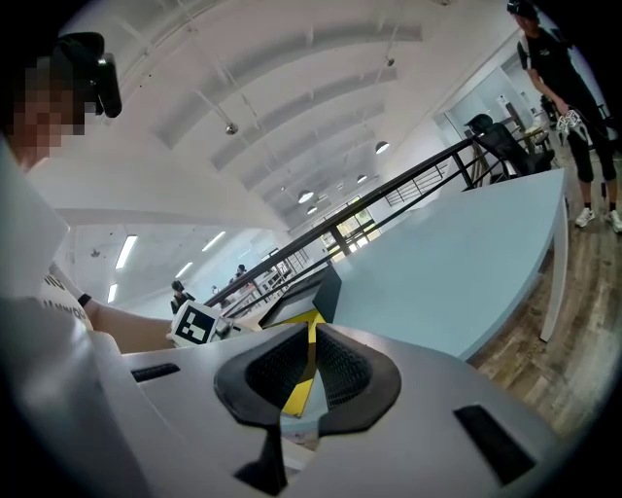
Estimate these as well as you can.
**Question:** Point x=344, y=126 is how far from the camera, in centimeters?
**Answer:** 368.0 cm

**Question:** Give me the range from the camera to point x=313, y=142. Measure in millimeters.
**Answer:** 3772 mm

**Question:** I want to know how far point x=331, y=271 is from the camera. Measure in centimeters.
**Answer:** 47.7 cm

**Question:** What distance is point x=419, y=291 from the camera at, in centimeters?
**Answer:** 24.0 cm

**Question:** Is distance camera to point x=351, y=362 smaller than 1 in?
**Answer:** no

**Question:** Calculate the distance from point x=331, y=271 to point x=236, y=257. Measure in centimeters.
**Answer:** 554.5 cm

